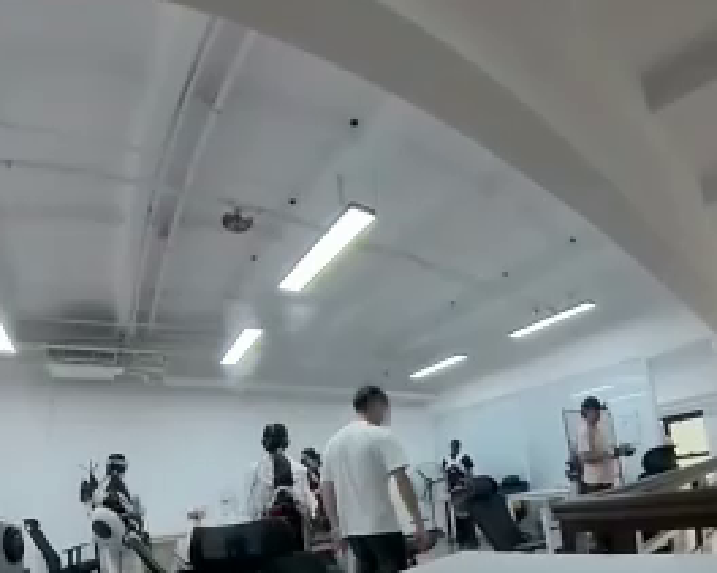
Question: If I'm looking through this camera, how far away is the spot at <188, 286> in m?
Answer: 4.47 m

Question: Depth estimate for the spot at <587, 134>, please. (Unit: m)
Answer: 1.53 m

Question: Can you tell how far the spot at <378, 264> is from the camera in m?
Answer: 4.51 m

